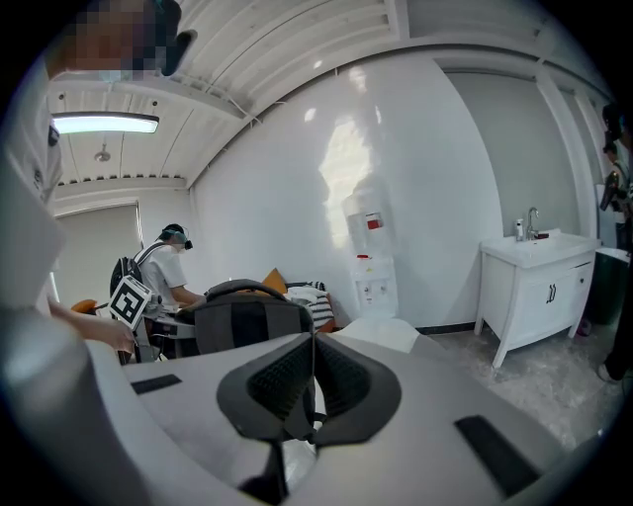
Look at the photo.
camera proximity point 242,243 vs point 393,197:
point 393,197
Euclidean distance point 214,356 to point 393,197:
127 centimetres
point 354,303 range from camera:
137 centimetres
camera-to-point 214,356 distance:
6 centimetres
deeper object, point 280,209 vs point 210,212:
point 210,212
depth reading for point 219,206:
195 centimetres
